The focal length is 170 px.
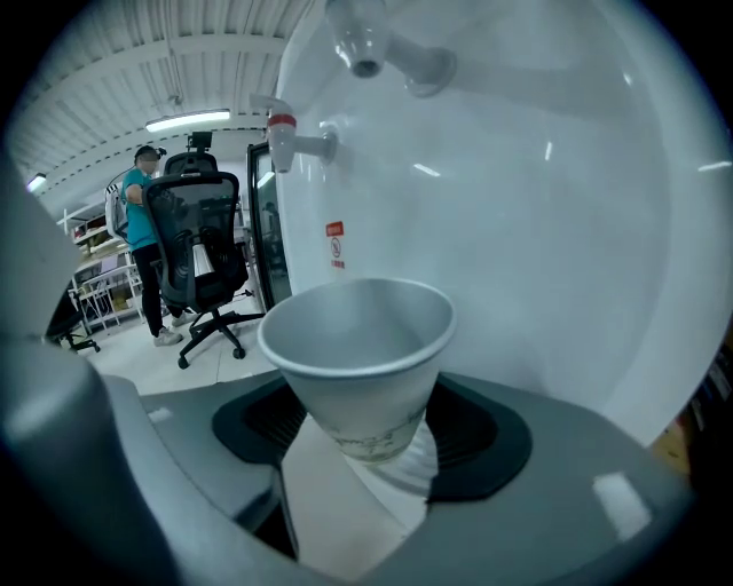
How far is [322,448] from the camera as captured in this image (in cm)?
38.5

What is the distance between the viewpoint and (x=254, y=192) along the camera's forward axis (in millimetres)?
619

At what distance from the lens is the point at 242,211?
896mm

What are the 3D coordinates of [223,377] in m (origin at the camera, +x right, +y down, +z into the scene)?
(-0.697, 0.428, 0.643)

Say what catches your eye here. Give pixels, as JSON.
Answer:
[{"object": "person", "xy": [142, 218]}, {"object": "pale tap", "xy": [368, 47]}, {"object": "red tap", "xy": [286, 133]}, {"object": "red-and-white sticker", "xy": [333, 245]}, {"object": "cup", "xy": [364, 350]}, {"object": "black chair", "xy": [206, 258]}]

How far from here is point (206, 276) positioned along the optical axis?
671 millimetres

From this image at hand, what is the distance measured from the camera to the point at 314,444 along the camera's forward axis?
1.292 feet

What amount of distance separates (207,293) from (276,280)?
1.271ft

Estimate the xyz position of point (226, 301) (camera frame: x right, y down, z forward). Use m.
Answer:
(-0.776, 0.069, 0.795)

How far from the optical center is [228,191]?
2.271 ft

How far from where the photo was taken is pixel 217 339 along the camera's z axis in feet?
3.058

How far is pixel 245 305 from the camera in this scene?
1320 millimetres
